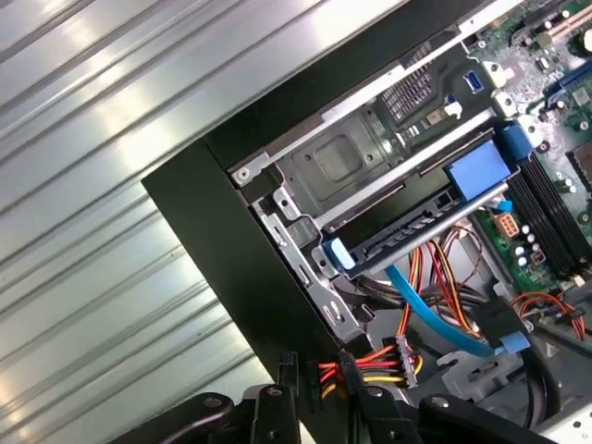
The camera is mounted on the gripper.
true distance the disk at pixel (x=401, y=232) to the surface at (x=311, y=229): 0.048 m
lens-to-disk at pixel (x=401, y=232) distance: 0.193 m
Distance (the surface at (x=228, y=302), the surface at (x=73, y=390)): 0.287 m
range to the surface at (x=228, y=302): 0.174 m
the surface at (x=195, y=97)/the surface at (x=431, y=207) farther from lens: The surface at (x=195, y=97)
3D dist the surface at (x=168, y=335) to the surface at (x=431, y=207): 0.277 m
